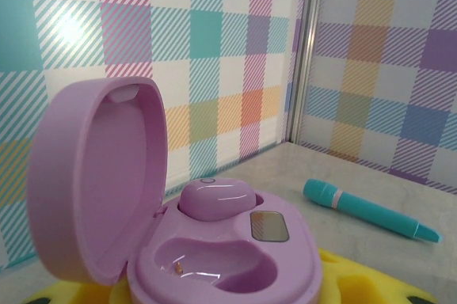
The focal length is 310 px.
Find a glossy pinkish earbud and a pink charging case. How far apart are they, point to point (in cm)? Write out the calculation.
Glossy pinkish earbud: at (208, 199), depth ≈ 8.5 cm
Pink charging case: at (221, 260), depth ≈ 6.9 cm
Offset in the image plane ≈ 1.2 cm
Depth offset = 8.5 − 6.9 = 1.6 cm
Total distance = √(offset in the image plane² + depth offset²) = √(1.2² + 1.6²) = 2.0 cm
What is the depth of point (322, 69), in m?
0.891
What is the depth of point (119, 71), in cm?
49.1
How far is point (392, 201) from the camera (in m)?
0.640
